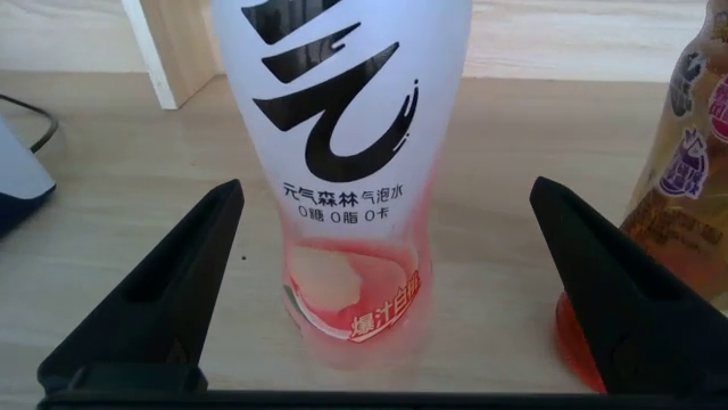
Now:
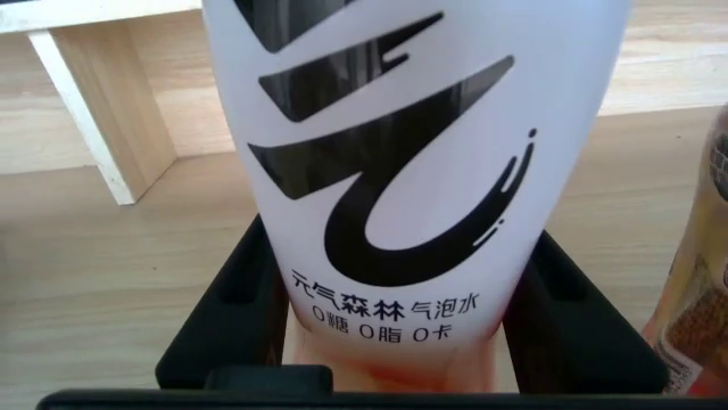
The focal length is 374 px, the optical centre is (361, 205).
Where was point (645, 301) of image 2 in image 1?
hidden
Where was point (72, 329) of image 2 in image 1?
[124, 202]
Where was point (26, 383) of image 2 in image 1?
[91, 234]
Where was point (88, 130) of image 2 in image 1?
[140, 35]
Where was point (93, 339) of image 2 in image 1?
[141, 211]
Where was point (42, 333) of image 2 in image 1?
[101, 201]
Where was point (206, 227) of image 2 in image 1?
[238, 136]
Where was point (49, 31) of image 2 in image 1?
out of view
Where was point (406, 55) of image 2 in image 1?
moved
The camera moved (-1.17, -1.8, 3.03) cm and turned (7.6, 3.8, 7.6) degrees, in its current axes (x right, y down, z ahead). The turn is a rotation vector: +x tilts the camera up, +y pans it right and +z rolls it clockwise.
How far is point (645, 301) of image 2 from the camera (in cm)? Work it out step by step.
In image 1: hidden, so can't triangulate
Depth: about 18.7 cm
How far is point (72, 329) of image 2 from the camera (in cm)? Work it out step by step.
In image 1: (124, 202)
Lens distortion: small
With the camera's turn undone = (124, 202) rotated by (-7.6, -3.8, -7.6) degrees = (89, 288)
Parallax in y = 288 - 329 = -41 px
Pixels from centre = 288 - 205 = 83 px
Depth = (focal length * move down - pixels from centre * move ahead) / parallax = (374 * (-1.8) - 83 * 3.03) / (-41) = (-673.2 - 251.49) / (-41) = -924.69 / (-41) = 22.6 cm
